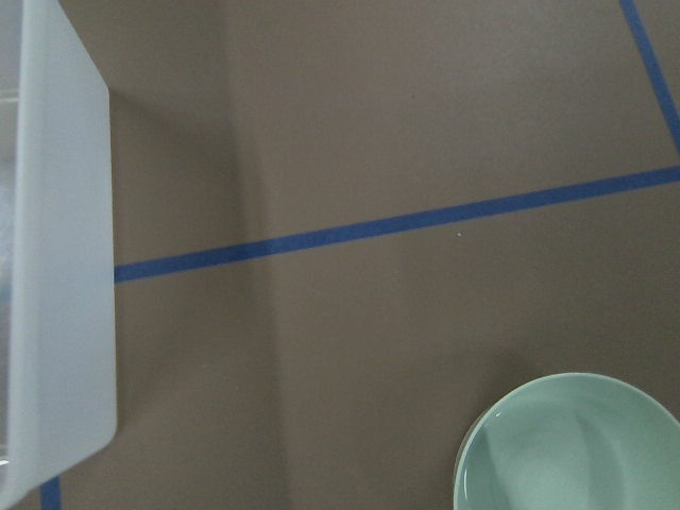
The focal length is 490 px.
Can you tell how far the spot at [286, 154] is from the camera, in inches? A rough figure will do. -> 12 inches
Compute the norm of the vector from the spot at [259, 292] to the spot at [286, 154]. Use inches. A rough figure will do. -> 3 inches
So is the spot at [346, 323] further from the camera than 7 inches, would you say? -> yes
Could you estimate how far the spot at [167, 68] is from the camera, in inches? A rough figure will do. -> 12 inches
